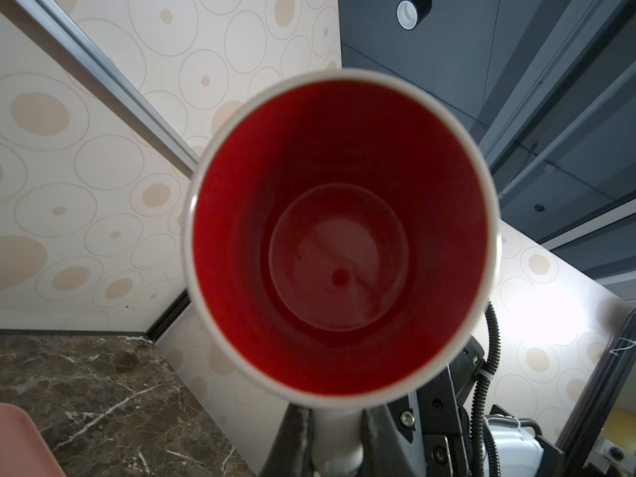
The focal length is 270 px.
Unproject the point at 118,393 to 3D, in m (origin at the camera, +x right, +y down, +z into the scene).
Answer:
(-0.394, 0.288, 0.555)

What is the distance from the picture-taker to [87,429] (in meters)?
0.453

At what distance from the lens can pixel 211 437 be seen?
63.5 cm

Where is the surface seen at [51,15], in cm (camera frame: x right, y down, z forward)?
(-30.6, -24.1, 32.7)

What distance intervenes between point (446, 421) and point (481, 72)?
311.2 cm

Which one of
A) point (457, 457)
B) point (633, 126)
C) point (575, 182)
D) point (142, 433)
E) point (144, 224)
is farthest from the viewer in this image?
point (575, 182)

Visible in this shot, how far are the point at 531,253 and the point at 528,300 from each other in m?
0.134

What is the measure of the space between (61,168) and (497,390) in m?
1.032

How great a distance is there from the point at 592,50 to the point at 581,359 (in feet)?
7.818

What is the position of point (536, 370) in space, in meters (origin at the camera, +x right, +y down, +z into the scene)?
(0.583, 0.329, 0.674)

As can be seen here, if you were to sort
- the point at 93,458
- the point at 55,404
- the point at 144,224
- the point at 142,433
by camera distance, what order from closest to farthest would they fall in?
the point at 93,458 → the point at 55,404 → the point at 142,433 → the point at 144,224

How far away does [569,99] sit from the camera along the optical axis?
215.6 cm

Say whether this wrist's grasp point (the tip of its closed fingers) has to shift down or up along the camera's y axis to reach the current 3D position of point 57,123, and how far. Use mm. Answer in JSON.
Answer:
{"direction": "up", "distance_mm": 208}

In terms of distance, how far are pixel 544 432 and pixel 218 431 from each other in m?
0.813

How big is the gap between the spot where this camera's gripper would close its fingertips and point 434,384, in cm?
10.2

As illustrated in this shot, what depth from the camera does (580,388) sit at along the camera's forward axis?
2.121 ft

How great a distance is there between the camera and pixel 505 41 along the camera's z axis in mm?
2122

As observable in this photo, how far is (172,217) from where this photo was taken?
2.216 feet

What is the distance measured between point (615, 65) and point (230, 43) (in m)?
2.817

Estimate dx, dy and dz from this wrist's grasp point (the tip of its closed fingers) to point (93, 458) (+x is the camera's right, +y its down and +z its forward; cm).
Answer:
(-34.2, 25.9, 32.9)

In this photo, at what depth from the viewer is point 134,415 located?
53.5 cm

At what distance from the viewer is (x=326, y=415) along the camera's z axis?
72 millimetres

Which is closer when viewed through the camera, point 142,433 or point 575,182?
point 142,433

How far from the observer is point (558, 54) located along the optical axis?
1.676m

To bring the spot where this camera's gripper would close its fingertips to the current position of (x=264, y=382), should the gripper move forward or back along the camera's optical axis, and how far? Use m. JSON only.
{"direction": "back", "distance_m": 0.030}

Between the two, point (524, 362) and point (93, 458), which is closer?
point (93, 458)

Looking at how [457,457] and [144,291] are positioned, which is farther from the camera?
[144,291]
